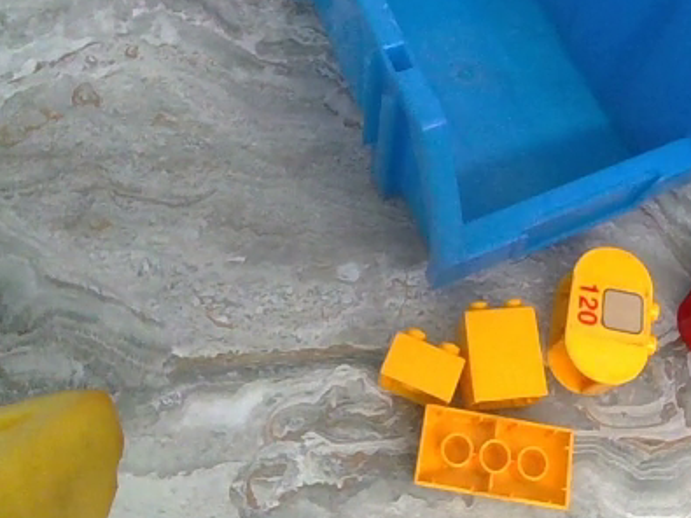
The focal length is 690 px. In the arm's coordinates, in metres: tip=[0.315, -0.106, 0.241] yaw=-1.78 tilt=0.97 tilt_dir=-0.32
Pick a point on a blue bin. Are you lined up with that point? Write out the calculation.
Blue bin: at (543, 34)
Spot straight below the gripper: (379, 513)
Gap right in the picture ≈ 0.084 m
Gap up in the picture ≈ 0.256 m
Picture right, in the arm's axes = (cos(yaw), sin(yaw)) = (cos(-1.78), sin(-1.78)) = (-0.208, -0.978)
Picture up, in the arm's axes = (-sin(yaw), cos(yaw)) = (0.978, -0.208)
Move = gap right · picture right + gap up · picture up = 0.084 · (-0.208, -0.978) + 0.256 · (0.978, -0.208) = (0.233, -0.135) m
New position = tip + move = (0.315, -0.106) + (0.233, -0.135) = (0.548, -0.241) m
Length of the move = √(0.233² + (-0.135)²) = 0.269 m
Lined up (within 0.02 m)? 0.269 ≥ 0.02, so no
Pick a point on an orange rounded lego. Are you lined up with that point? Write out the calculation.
Orange rounded lego: at (606, 310)
Spot straight below the gripper: (379, 513)
Gap right in the picture ≈ 0.095 m
Gap up in the picture ≈ 0.081 m
Picture right, in the arm's axes = (cos(yaw), sin(yaw)) = (cos(-1.78), sin(-1.78)) = (-0.208, -0.978)
Picture up, in the arm's axes = (-sin(yaw), cos(yaw)) = (0.978, -0.208)
Move = gap right · picture right + gap up · picture up = 0.095 · (-0.208, -0.978) + 0.081 · (0.978, -0.208) = (0.059, -0.110) m
New position = tip + move = (0.315, -0.106) + (0.059, -0.110) = (0.374, -0.216) m
Length of the move = √(0.059² + (-0.110)²) = 0.125 m
Lined up (within 0.02 m)? 0.125 ≥ 0.02, so no
